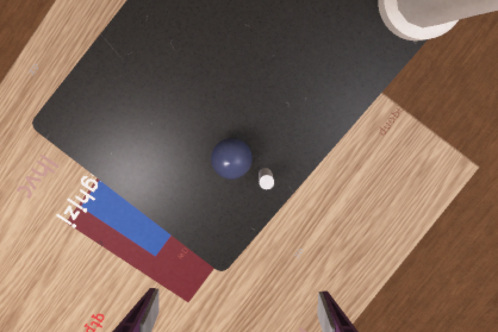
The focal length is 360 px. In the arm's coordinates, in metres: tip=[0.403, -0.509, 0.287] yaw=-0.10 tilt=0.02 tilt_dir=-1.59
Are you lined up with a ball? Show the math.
Ball: pixel (231, 158)
Where the gripper would land: (243, 171)
Offset right in the picture ≈ -0.012 m
Offset up in the picture ≈ 0.014 m
Picture right, in the arm's axes = (cos(yaw), sin(yaw)) = (cos(-0.10), sin(-0.10)) = (0.995, -0.100)
Picture up, in the arm's axes = (-sin(yaw), cos(yaw)) = (0.100, 0.995)
Move = offset right × picture right + offset up × picture up = -0.012 × (0.995, -0.100) + 0.014 × (0.100, 0.995) = (-0.011, 0.015) m
Goal = tip + move = (0.403, -0.509) + (-0.011, 0.015) = (0.392, -0.494) m
Length of the move = √((-0.011)² + 0.015²) = 0.019 m
Lined up (within 0.02 m)? 0.019 < 0.02, so yes
